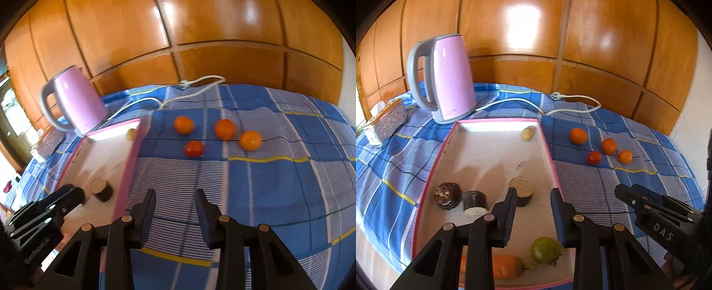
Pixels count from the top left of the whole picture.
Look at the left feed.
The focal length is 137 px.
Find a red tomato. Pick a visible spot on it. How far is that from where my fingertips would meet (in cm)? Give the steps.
Where the fingertips would meet: at (175, 193), depth ≈ 12.9 cm
Red tomato: at (194, 148), depth ≈ 21.5 cm
Ahead = object depth − fingertip depth = 21.5 − 12.9 = 8.6 cm
Right of the fingertips ≈ 3.0 cm
Down from the fingertips ≈ -4.8 cm
Distance = √(ahead² + right² + down²) = √(8.6² + 3.0² + (-4.8)²) = 10.3 cm
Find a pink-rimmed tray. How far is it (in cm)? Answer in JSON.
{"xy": [131, 161], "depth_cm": 22.4}
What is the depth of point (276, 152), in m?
0.188
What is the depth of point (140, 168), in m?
0.238
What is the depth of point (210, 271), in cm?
10.6
